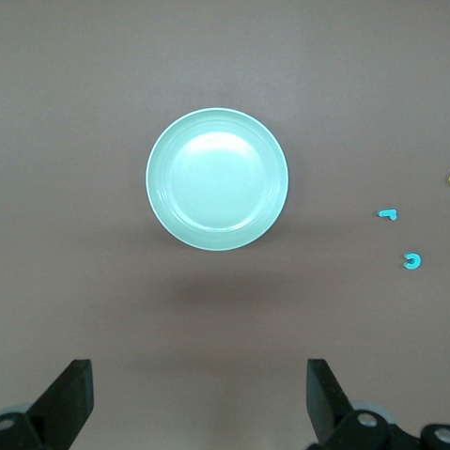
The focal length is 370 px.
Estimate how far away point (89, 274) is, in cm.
56.4
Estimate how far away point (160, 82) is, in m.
0.506
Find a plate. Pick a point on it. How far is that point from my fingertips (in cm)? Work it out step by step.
Where the fingertips would meet: at (200, 367), depth ~ 16.4 cm
Plate: at (217, 168), depth ~ 52.1 cm
Forward = object depth - fingertip depth = 52.1 - 16.4 = 35.7 cm
Right of the fingertips ~ 0.1 cm
Down from the fingertips ~ -14.9 cm
Straight-line distance = sqrt(forward**2 + right**2 + down**2) = sqrt(35.7**2 + 0.1**2 + (-14.9)**2) = 38.7 cm
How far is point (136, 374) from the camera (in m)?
0.595
